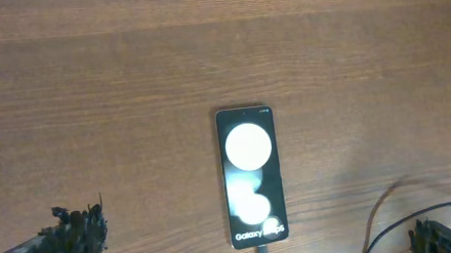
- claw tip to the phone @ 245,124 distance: 31.4 cm.
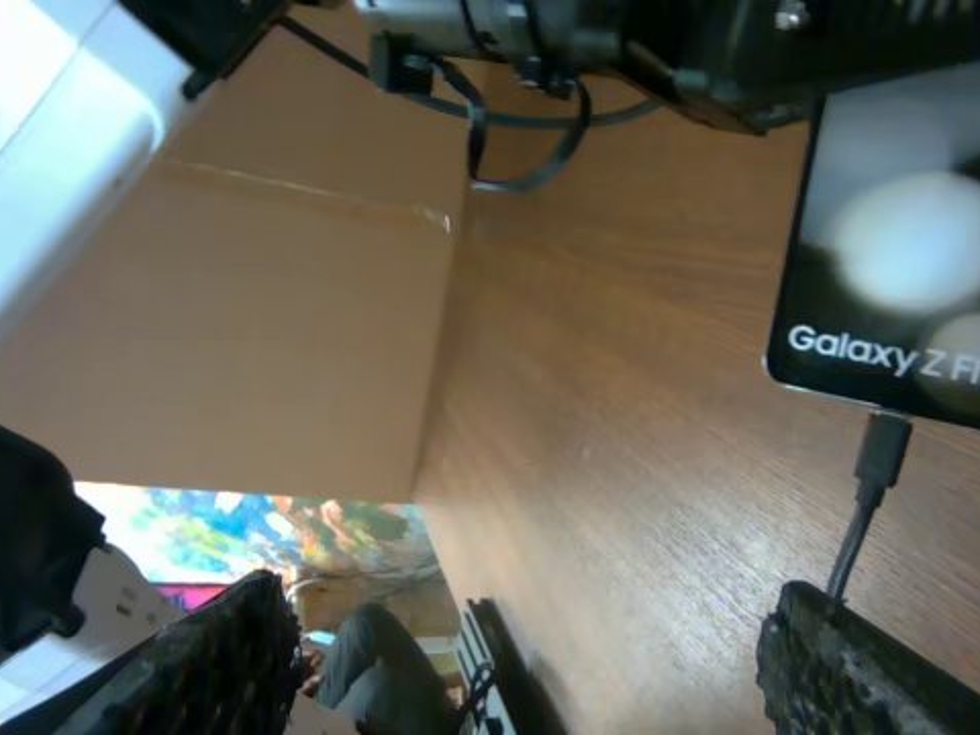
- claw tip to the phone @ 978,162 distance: 14.8 cm.
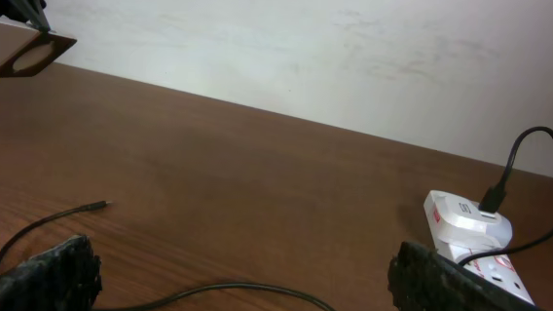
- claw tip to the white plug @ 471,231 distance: 32.0 cm.
